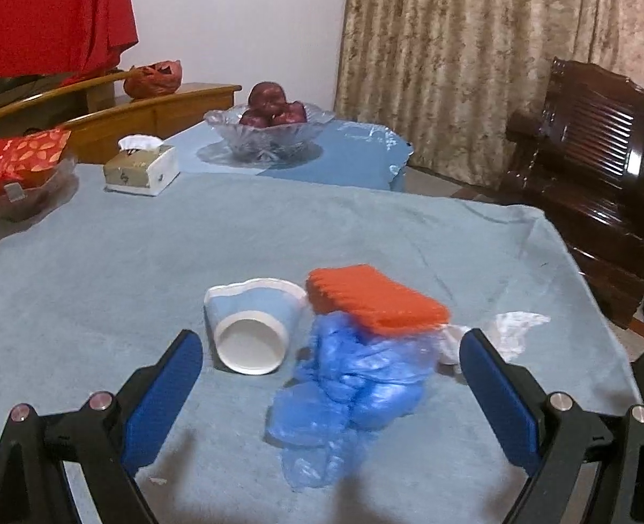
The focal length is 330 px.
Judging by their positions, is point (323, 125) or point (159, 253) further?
point (323, 125)

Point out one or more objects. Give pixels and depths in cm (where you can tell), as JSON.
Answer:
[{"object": "tissue box", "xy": [142, 172], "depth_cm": 45.1}, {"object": "red packet", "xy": [21, 156]}, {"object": "table", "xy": [61, 280], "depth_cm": 29.4}, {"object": "crumpled blue bag", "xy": [351, 382], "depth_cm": 18.9}, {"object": "tipped paper cup", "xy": [252, 323], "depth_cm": 21.6}, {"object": "fruit bowl", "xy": [270, 130], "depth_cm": 53.6}]

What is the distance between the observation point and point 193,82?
149.3 cm

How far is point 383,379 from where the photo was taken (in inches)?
7.52

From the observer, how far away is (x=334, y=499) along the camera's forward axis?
158 mm

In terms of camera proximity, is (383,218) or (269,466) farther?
(383,218)

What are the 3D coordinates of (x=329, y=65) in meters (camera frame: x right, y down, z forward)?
(0.051, -1.495, 2.203)

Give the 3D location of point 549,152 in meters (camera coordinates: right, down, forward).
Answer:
(1.193, -0.563, 1.358)

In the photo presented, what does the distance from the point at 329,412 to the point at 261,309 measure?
0.087m

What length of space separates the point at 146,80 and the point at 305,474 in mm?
1391

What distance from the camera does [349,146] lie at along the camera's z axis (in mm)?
741

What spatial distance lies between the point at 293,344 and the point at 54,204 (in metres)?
0.516

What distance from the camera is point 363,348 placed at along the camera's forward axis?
0.654 ft

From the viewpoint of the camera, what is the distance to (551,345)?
25.1 cm

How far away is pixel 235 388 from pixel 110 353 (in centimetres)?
11.7

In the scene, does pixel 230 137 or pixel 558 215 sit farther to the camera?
pixel 558 215

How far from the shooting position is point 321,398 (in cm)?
18.8

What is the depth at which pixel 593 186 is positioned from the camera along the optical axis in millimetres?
1243
